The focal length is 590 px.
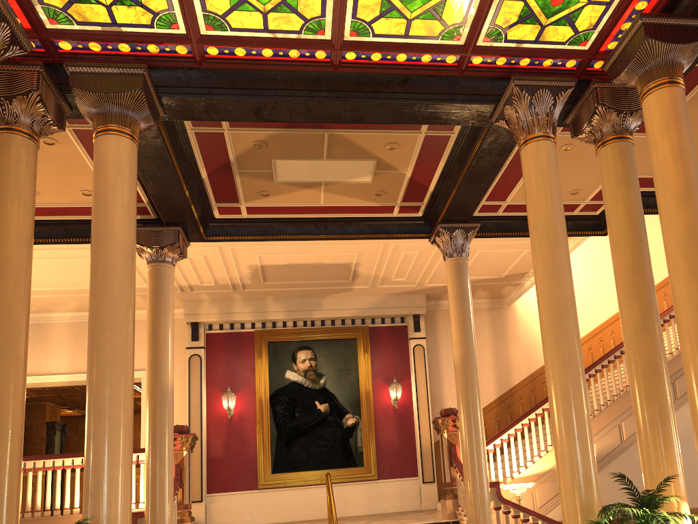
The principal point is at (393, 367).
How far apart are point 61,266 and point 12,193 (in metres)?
6.03

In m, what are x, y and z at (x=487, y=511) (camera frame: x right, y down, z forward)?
(1.30, 1.98, 8.18)

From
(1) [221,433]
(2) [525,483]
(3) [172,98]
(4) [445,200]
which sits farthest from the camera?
(1) [221,433]

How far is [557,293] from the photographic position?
5.45m

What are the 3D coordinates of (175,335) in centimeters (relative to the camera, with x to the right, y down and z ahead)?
(-487, -71, 1309)

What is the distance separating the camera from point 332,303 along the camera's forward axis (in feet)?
43.0

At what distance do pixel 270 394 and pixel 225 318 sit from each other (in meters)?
1.91

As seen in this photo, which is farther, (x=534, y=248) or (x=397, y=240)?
(x=397, y=240)

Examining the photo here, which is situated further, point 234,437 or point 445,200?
point 234,437

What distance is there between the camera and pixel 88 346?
4813 mm

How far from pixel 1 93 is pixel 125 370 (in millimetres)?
2535

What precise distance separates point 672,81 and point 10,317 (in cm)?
580

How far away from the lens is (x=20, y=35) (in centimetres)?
461

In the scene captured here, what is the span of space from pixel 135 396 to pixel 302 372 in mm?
4831

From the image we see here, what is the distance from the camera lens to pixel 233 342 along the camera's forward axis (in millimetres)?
13008

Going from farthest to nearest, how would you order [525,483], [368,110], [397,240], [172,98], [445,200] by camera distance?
[397,240], [525,483], [445,200], [368,110], [172,98]

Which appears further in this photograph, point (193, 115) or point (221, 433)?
point (221, 433)

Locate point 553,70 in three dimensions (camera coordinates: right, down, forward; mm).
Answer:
(1569, -3024, 6039)

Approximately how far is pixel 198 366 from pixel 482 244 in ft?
21.2

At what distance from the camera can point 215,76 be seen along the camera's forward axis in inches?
220

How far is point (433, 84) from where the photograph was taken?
5.93m

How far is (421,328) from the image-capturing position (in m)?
13.6

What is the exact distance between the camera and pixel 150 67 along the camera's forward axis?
5472mm
